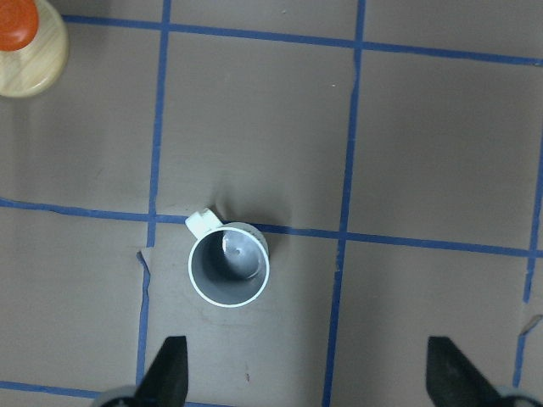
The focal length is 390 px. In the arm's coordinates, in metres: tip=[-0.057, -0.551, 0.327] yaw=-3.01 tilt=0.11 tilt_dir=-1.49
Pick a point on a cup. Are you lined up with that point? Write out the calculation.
Cup: pixel (229, 259)
Where the gripper would land: (285, 248)
Gap right in the image: about -0.070 m
Gap up in the image: about -0.011 m
Image right, in the arm's axes = (cos(yaw), sin(yaw)) = (cos(-3.01), sin(-3.01)) = (-0.991, -0.131)
Image up, in the arm's axes = (-sin(yaw), cos(yaw)) = (0.131, -0.991)
Move = gap right * image right + gap up * image up = -0.070 * (-0.991, -0.131) + (-0.011) * (0.131, -0.991) = (0.068, 0.020) m
Target = tip + move = (-0.057, -0.551) + (0.068, 0.020) = (0.011, -0.531) m
Distance to move = sqrt(0.068^2 + 0.020^2) = 0.071 m
Lined up (within 0.02 m)? 0.071 >= 0.02, so no
